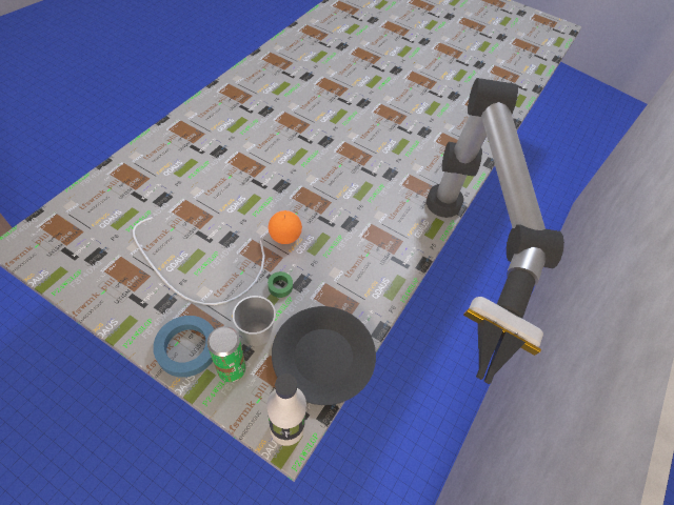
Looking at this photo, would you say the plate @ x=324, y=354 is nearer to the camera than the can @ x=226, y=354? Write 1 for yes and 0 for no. 0
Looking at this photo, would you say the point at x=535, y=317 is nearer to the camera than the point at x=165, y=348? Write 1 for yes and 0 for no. 0
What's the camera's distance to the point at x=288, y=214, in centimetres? I'd estimate 102.8 cm.
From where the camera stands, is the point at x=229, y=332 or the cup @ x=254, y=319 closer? The nearer one is the point at x=229, y=332.
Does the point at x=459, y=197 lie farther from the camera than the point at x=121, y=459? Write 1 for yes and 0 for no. 0
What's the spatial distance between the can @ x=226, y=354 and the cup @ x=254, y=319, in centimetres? Just about 17.3 cm.
